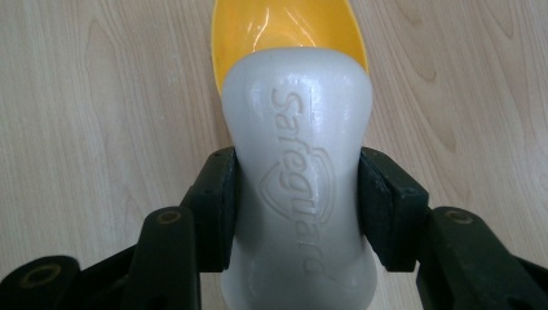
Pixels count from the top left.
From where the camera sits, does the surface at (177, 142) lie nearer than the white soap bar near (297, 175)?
No.

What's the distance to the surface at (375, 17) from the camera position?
19.9 centimetres.

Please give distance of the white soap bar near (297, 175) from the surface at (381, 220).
2.6 centimetres.

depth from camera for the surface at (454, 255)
5.6 centimetres.

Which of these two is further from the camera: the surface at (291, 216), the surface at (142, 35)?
The surface at (142, 35).

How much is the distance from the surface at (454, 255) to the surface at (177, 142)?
17.3 centimetres.

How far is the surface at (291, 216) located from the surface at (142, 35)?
18.3 centimetres.

